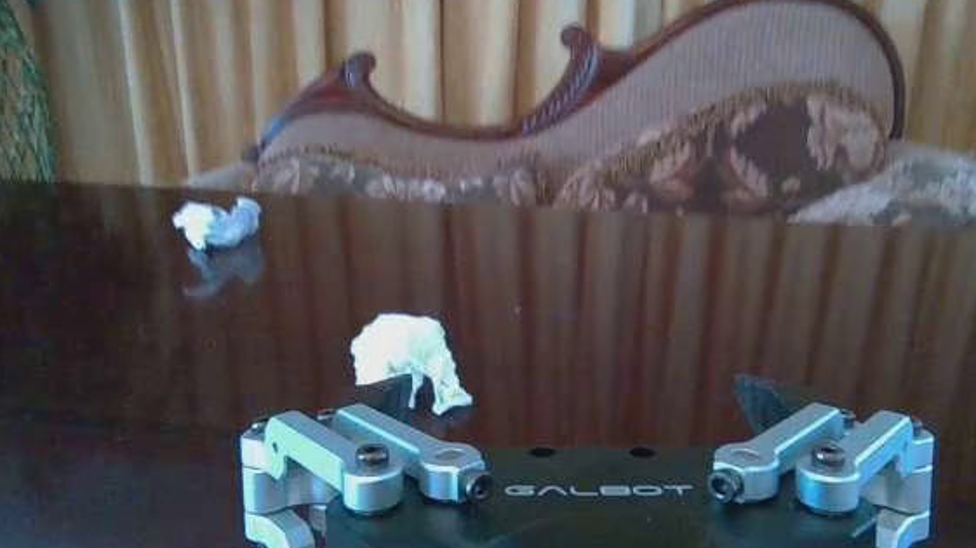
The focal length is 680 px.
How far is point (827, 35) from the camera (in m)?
1.603
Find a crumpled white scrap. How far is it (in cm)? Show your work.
Location: (413, 359)
Endpoints: (354, 364), (456, 364)
Apparent size = 456 - 354 = 102 px
Real size ≈ 4.4 cm
Distance from the camera = focal length * real size / apparent size = 680 * 4.4 / 102 = 29.3 cm
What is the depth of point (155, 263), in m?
0.449
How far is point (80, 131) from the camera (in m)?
2.508
